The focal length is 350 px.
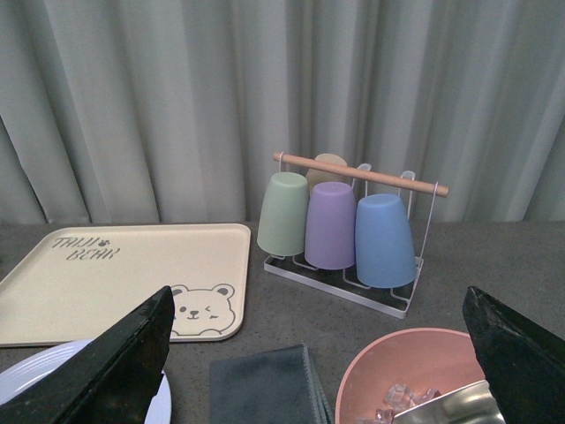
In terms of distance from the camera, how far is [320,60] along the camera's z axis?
60.4 cm

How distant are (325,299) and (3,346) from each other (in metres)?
0.435

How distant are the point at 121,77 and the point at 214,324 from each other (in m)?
0.420

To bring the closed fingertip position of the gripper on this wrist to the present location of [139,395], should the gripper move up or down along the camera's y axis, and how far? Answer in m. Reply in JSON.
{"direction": "down", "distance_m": 0.019}

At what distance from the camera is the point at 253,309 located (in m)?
0.502

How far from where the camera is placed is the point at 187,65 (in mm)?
551

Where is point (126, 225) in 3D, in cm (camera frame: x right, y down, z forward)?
(-30.8, 1.8, 68.9)

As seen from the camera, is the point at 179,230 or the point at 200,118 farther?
the point at 179,230

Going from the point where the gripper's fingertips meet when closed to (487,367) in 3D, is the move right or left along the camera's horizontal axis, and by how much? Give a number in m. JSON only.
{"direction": "right", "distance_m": 0.045}

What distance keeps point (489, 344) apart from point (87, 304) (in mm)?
558

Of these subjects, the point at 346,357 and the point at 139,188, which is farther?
the point at 139,188

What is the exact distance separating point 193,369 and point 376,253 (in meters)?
0.261

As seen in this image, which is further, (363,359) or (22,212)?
(22,212)

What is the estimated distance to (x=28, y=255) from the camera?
2.005 feet

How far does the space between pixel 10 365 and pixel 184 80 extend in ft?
1.509

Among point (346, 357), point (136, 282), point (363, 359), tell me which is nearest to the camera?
point (363, 359)

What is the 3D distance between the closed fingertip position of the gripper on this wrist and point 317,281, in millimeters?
443

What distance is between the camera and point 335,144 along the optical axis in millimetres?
654

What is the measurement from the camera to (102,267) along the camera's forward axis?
1.941 ft

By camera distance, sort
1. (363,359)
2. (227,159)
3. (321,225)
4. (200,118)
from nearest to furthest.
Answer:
(363,359) < (321,225) < (200,118) < (227,159)

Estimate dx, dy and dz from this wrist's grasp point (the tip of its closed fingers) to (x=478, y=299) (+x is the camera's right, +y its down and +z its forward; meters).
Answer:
(0.045, 0.000, -0.007)

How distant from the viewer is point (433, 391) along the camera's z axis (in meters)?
0.351

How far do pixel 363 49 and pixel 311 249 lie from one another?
34.5 cm

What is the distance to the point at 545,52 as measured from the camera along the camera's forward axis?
0.565 m

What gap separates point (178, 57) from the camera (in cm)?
54.6

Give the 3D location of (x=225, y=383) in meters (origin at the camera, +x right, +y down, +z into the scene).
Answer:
(-0.064, 0.187, 0.390)

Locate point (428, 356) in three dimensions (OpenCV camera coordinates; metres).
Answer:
(0.145, 0.139, 0.348)
